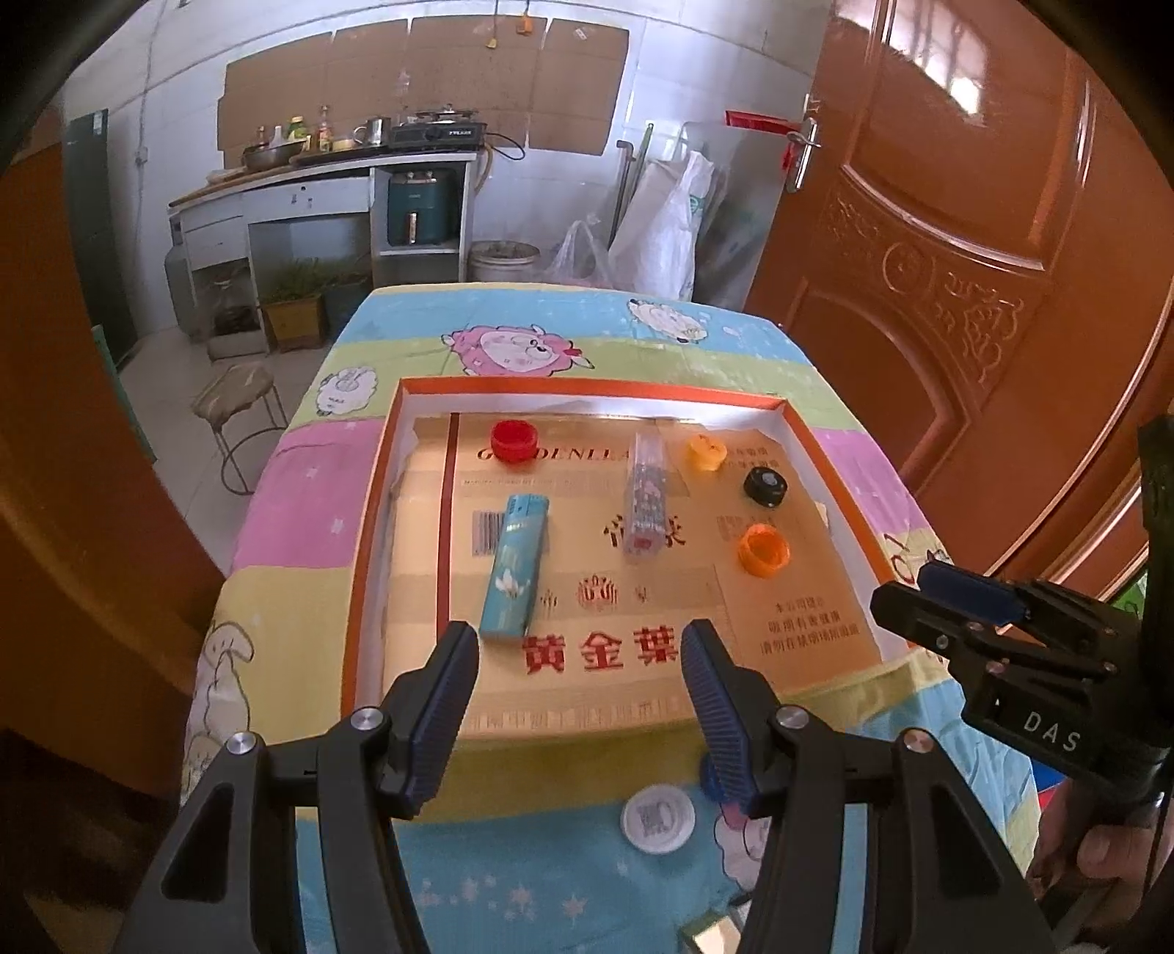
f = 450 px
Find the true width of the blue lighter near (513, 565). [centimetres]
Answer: 2.3 cm
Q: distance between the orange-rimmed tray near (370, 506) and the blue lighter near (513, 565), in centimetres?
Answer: 7.9 cm
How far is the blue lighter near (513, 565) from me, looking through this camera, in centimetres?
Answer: 21.5 cm
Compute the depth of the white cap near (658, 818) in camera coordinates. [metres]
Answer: 0.153 m
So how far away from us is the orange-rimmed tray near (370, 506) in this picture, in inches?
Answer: 8.3 in
